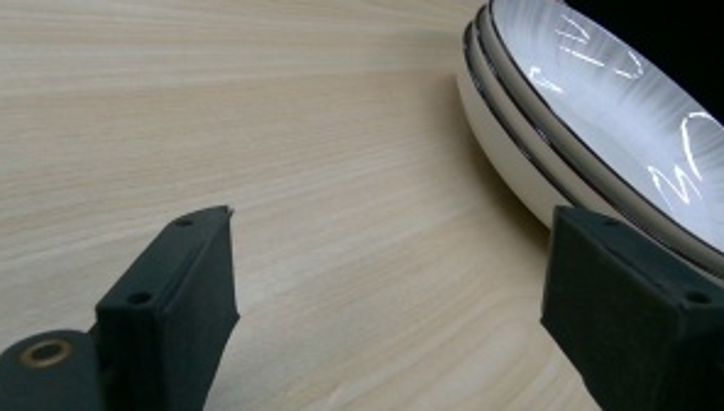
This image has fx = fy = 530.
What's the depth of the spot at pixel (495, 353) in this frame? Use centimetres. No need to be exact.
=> 17 cm
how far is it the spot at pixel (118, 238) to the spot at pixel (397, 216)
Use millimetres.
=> 96 mm
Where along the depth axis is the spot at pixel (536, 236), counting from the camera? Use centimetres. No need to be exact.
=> 23 cm
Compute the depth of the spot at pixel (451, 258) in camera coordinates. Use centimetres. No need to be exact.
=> 19 cm
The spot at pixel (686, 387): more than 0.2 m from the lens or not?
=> no
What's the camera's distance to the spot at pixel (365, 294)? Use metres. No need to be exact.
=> 0.16 m
